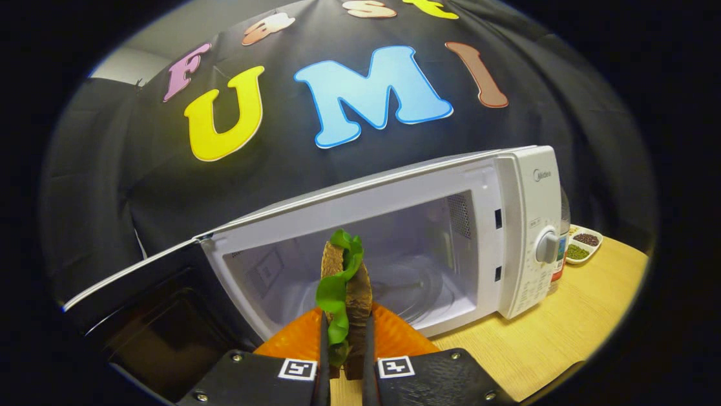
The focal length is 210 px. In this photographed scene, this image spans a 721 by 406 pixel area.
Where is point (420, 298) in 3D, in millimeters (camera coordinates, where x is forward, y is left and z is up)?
(265, -88, -153)

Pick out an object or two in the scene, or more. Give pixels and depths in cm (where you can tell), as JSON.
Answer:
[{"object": "light wooden table", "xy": [554, 341]}, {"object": "orange plate", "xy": [396, 335], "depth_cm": 8.6}, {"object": "white microwave", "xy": [519, 238], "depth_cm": 16.5}]

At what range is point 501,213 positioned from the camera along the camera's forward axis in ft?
0.590

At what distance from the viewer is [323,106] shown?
1.535 feet

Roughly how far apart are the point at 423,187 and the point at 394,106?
0.381 metres

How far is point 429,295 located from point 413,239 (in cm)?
20.0

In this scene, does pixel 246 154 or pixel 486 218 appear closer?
pixel 486 218

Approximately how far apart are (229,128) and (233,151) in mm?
82

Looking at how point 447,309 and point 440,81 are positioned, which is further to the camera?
point 440,81

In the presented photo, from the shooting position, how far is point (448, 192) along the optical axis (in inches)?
6.95

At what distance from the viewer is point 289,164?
0.491 metres

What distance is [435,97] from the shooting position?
45.2 cm

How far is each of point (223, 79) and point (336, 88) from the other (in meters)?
0.408

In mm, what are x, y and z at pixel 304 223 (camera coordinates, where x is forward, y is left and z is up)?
(174, 47, -19)

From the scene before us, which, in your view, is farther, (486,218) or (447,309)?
(447,309)

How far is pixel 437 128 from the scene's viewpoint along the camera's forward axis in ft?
1.533

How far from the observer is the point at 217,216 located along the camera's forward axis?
0.508 metres

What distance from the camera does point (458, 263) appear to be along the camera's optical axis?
24.8cm
